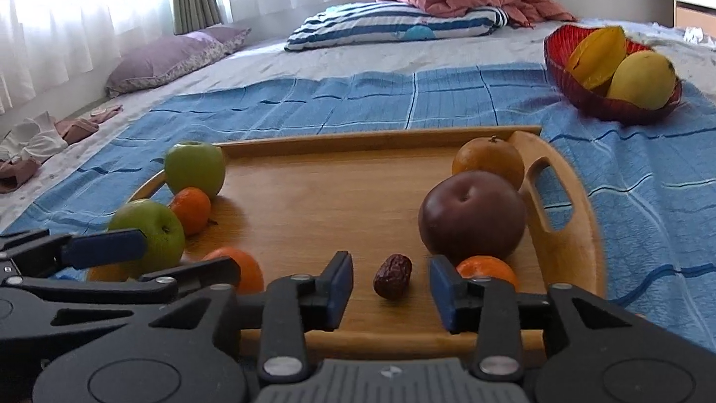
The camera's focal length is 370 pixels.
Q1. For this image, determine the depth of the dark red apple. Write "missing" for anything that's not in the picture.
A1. 20.0 centimetres

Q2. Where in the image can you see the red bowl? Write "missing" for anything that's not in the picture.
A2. <611, 103>

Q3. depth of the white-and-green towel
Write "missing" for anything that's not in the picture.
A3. missing

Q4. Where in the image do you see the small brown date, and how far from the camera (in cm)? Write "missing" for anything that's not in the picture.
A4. <393, 275>, 19.7 centimetres

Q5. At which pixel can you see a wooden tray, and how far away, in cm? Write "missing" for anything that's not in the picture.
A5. <348, 172>, 34.3 centimetres

